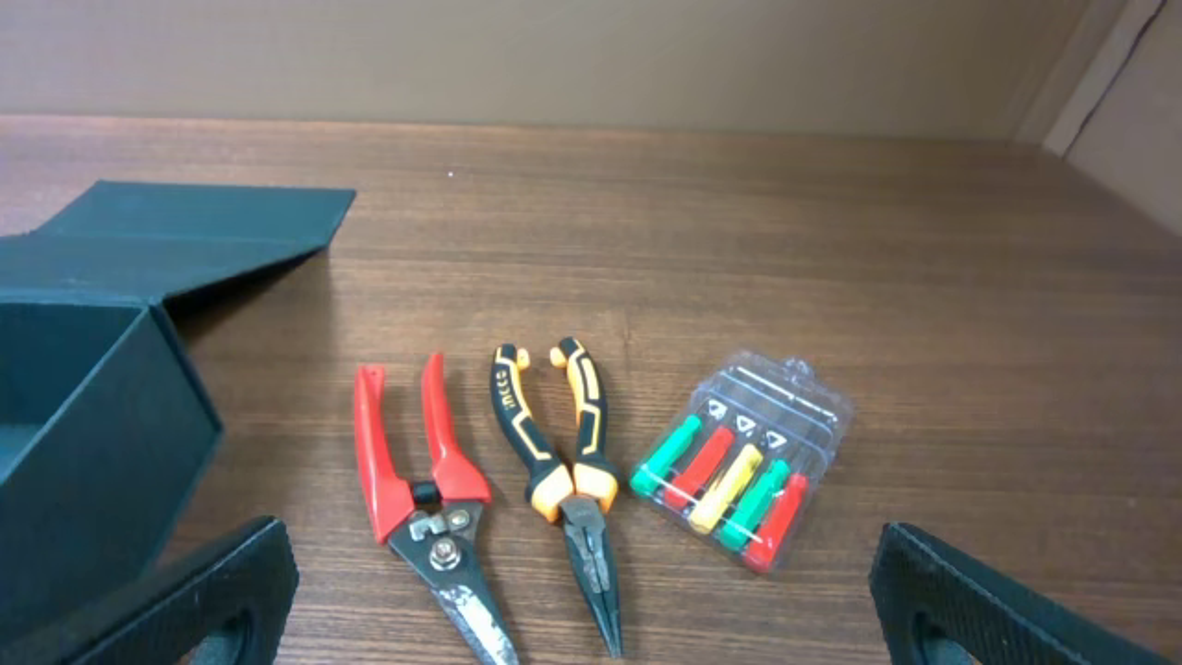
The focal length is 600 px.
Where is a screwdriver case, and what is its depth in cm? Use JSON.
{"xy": [728, 473], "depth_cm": 27.7}
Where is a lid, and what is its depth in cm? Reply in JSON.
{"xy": [144, 241], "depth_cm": 40.7}
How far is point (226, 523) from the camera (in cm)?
25.6
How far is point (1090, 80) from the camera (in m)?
0.569
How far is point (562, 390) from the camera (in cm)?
32.6
